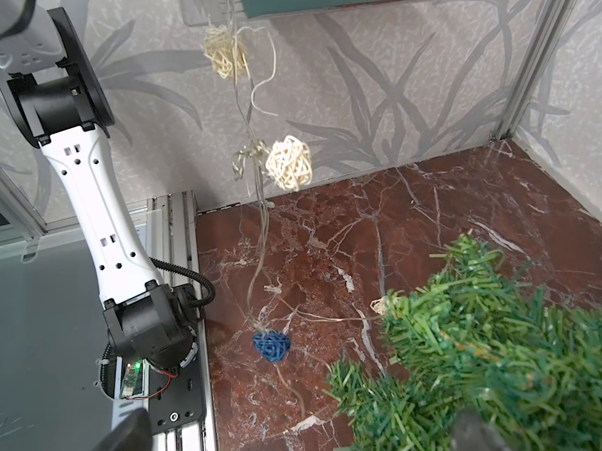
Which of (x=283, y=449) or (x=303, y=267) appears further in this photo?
(x=303, y=267)

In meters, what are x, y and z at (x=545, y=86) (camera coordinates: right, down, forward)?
(0.495, -0.263, 0.711)

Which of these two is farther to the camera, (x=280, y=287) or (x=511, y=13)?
(x=511, y=13)

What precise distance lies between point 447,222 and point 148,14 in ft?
1.891

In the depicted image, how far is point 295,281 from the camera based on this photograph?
1.893 feet

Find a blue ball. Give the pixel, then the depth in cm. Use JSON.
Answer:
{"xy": [270, 346], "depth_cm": 50.9}

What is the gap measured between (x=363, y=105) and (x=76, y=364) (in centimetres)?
63.8

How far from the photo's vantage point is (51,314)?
559 millimetres

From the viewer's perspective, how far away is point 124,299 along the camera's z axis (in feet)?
1.289

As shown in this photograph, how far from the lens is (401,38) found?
24.38 inches

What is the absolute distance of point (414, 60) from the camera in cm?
65.5

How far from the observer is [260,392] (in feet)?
1.550

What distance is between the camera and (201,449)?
0.434 meters

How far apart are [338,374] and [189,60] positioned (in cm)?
49.8

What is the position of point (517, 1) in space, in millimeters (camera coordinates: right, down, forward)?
(389, -375, 627)

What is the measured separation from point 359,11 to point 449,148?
0.404 meters

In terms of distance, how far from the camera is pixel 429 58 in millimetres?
662

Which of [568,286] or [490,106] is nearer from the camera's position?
[568,286]
